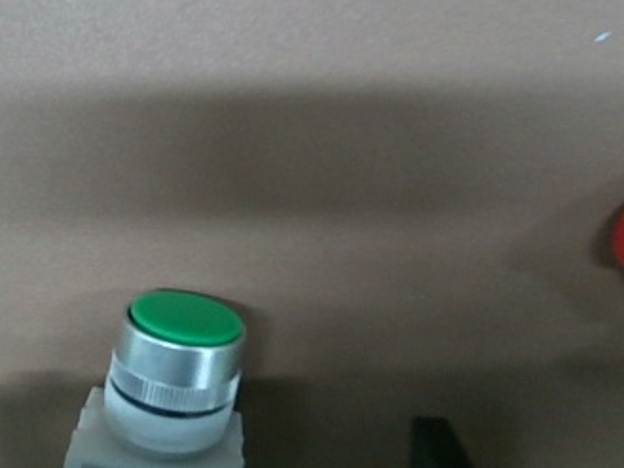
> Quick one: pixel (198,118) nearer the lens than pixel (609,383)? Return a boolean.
true
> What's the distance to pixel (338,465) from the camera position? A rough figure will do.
19 cm
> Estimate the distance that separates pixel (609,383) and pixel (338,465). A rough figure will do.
7 cm
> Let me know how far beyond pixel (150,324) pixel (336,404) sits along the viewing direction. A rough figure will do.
3 cm
